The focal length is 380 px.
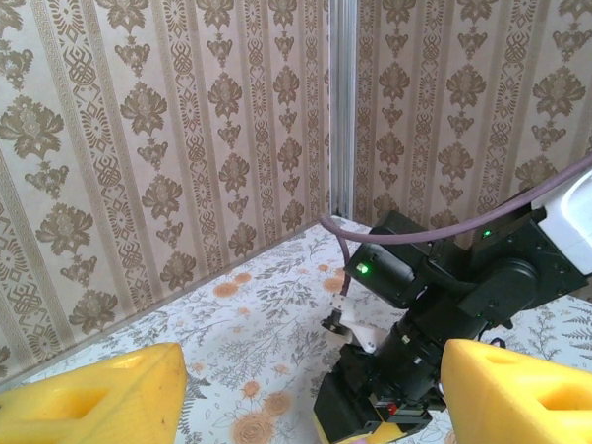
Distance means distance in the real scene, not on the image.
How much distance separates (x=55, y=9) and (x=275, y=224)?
505 millimetres

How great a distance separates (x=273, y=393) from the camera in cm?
45.3

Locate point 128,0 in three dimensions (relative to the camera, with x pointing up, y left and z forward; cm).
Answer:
(28.6, 21.6, 49.1)

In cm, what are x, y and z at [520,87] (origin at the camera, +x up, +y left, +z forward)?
(21.2, -35.5, 58.9)

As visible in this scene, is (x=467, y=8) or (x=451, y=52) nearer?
(x=467, y=8)

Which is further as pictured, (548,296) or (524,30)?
(524,30)

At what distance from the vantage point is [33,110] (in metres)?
0.454

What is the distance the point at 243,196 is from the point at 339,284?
0.802 feet

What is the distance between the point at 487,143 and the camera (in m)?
0.654

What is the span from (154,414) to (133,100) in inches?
21.13

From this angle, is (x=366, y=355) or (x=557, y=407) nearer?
(x=557, y=407)

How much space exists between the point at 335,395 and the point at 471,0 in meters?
0.620

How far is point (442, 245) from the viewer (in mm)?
322

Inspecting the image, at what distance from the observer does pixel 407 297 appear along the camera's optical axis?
323 millimetres

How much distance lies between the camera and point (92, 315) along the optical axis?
57.6 centimetres

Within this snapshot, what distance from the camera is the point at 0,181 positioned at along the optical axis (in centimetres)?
45.0

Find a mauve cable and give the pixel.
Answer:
(431, 233)

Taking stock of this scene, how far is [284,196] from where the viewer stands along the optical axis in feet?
2.651
